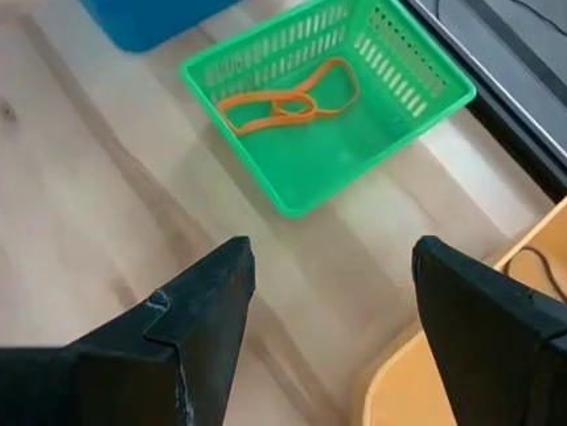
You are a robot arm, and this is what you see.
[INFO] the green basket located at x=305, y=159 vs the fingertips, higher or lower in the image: higher
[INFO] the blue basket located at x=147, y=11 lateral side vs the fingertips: left
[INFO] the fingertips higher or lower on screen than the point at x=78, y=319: higher
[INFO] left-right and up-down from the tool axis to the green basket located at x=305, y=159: 6 mm to the left, 33 mm down
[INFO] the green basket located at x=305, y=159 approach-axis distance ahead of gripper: 186 mm
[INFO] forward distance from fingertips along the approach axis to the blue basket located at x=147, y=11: 201 mm
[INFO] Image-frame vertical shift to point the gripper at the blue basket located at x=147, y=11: up
